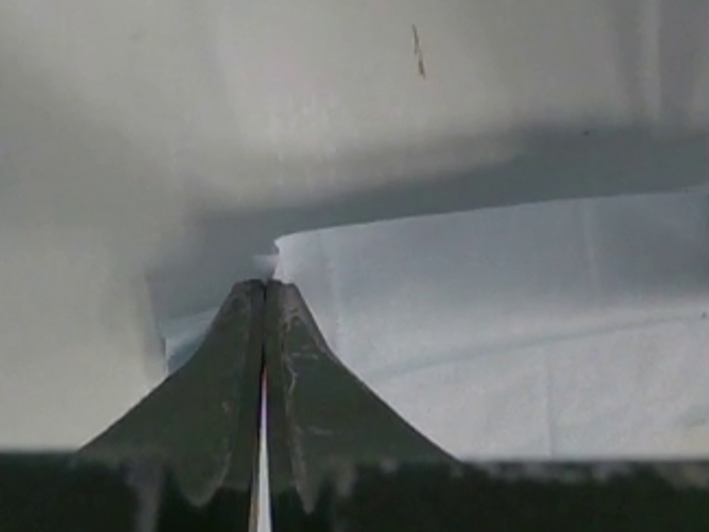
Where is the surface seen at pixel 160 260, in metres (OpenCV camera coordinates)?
(-0.037, -0.001, 0.158)

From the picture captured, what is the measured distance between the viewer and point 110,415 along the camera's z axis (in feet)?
0.54

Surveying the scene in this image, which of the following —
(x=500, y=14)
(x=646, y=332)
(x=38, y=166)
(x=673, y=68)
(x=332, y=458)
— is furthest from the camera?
(x=646, y=332)

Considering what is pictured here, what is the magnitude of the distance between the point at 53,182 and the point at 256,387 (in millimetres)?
68

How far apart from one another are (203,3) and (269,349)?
6.9 centimetres

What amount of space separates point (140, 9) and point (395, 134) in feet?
0.18

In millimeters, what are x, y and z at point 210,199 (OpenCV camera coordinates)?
(-27, -13, 158)

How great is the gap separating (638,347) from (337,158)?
0.10m

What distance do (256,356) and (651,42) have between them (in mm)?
126

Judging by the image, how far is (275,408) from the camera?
0.307 feet

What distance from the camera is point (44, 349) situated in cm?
15.4

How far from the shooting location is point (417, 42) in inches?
6.49

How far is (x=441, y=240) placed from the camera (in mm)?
179

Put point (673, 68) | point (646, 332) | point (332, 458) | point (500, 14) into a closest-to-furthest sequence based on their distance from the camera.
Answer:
point (332, 458) → point (500, 14) → point (673, 68) → point (646, 332)

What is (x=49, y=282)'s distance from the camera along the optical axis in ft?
0.49

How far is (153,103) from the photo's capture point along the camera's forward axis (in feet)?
0.48

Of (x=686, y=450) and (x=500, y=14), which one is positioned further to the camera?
(x=686, y=450)

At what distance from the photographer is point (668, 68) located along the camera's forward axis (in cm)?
19.1

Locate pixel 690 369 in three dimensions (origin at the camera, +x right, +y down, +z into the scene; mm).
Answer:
(83, 25, 223)

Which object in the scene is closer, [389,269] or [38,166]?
[38,166]

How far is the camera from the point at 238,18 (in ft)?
0.49

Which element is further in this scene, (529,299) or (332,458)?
(529,299)

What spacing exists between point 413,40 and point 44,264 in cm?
8.1
